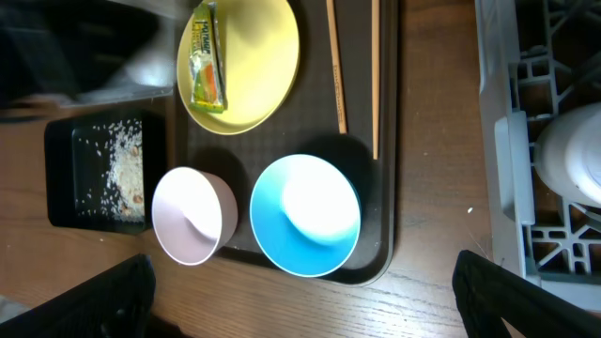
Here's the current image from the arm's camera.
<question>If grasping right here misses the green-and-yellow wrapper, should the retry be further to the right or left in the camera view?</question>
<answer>left</answer>
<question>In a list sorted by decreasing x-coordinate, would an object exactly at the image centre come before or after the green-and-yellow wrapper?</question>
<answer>before</answer>
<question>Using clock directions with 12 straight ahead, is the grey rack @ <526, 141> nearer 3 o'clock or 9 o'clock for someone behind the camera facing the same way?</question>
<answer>3 o'clock</answer>
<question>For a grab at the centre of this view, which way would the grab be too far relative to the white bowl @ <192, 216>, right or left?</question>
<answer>right</answer>
